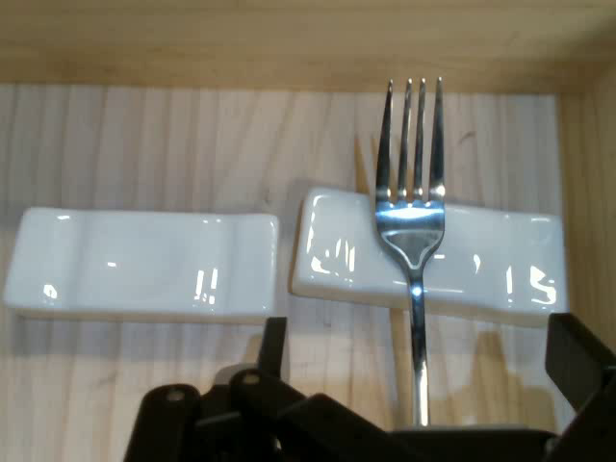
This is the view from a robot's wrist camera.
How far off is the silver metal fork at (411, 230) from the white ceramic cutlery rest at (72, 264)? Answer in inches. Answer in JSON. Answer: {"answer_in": 5.2}
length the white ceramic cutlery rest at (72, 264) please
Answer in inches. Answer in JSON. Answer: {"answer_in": 4.0}
